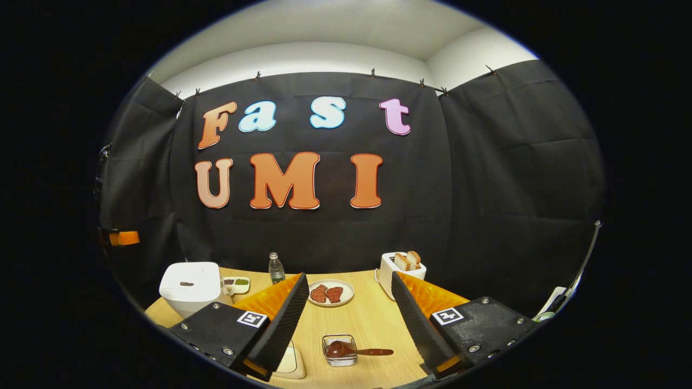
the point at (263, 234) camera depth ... 83 centimeters
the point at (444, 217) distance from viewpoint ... 95 centimeters
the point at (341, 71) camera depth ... 91 centimeters
